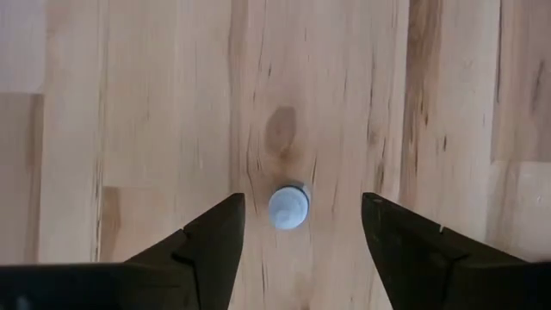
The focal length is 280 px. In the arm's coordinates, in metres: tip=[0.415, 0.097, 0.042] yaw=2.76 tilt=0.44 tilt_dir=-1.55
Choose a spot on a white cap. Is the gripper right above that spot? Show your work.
White cap: at (289, 201)
Where the gripper would land: (311, 197)
Gap right in the picture: about -0.009 m
Gap up in the picture: about -0.001 m
Picture right, in the arm's axes = (cos(yaw), sin(yaw)) = (cos(2.76), sin(2.76)) = (-0.928, 0.372)
Picture up, in the arm's axes = (-sin(yaw), cos(yaw)) = (-0.372, -0.928)
Move = gap right * picture right + gap up * picture up = -0.009 * (-0.928, 0.372) + (-0.001) * (-0.372, -0.928) = (0.009, -0.002) m
Target = tip + move = (0.415, 0.097) + (0.009, -0.002) = (0.424, 0.095) m
Distance to move = sqrt(0.009^2 + (-0.002)^2) = 0.009 m
Lined up (within 0.02 m)? 0.009 < 0.02, so yes
